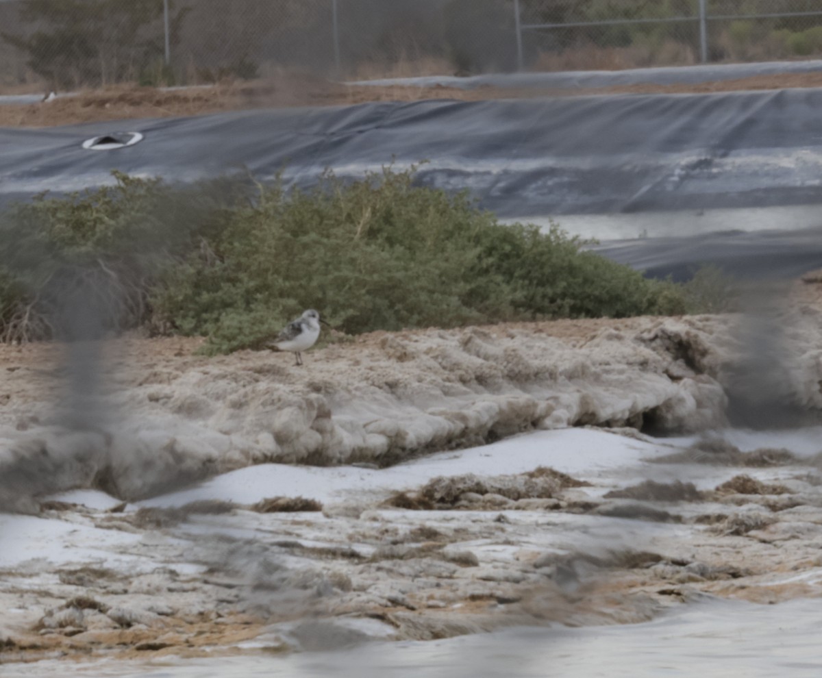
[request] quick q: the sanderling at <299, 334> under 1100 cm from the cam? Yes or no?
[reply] Yes.
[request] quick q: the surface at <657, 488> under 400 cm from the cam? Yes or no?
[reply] Yes.
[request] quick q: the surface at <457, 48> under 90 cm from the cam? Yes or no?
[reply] No.
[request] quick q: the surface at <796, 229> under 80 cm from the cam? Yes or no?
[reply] No.
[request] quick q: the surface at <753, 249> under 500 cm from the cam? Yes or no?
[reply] Yes.
